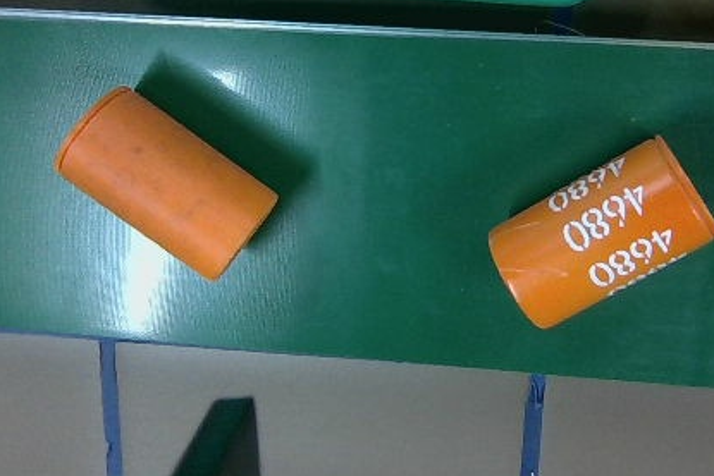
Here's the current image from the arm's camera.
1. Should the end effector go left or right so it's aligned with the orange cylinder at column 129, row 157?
Left, judging by the image.
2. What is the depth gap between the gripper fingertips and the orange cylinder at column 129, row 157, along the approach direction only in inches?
Still 6.8 inches.
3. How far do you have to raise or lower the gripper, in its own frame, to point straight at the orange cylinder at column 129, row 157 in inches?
Target offset 1.0 inches up.
